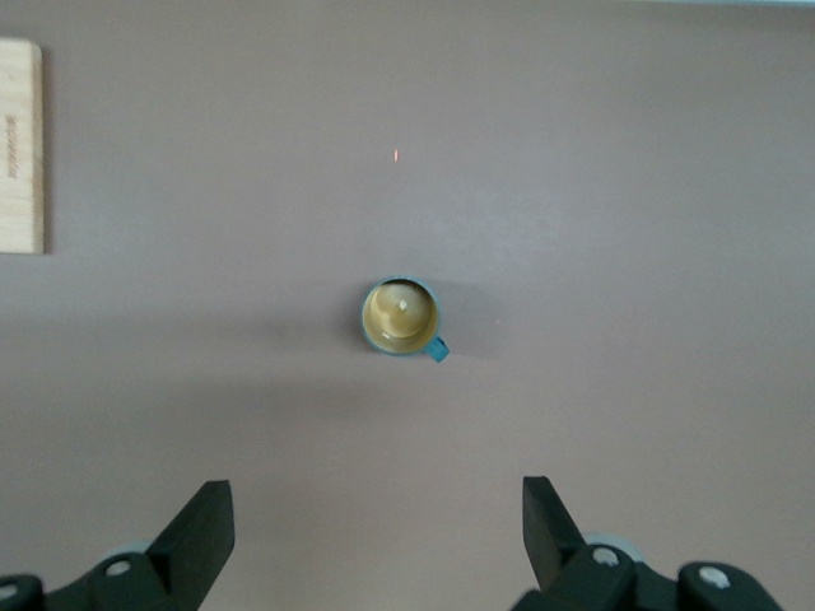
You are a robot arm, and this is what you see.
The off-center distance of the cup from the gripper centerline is 0.003 m right.
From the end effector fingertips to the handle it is 0.411 m.
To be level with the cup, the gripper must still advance 0.429 m.
